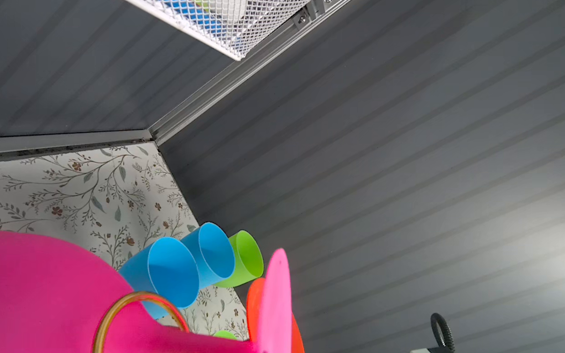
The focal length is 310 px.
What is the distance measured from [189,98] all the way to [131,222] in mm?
318

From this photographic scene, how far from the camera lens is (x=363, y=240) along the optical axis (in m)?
0.72

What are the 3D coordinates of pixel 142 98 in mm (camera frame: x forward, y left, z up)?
(586, 275, 140)

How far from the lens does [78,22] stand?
325mm

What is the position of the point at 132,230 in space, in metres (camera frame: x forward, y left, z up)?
(0.528, 0.274, -0.091)

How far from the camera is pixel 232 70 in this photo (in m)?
0.70

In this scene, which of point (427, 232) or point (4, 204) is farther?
point (427, 232)

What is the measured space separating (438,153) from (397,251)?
0.698ft

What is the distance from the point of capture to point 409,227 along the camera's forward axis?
69.3cm

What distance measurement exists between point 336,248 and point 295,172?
194mm

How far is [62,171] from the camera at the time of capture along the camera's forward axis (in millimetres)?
457

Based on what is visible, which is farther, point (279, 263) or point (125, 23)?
point (125, 23)

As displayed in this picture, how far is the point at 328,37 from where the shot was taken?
2.211 feet

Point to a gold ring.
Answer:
[97, 351]

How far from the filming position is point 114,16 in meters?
0.35

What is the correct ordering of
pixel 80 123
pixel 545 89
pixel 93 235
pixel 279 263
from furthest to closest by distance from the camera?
pixel 545 89, pixel 80 123, pixel 93 235, pixel 279 263

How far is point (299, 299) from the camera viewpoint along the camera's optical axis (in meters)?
0.77

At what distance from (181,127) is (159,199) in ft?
0.68
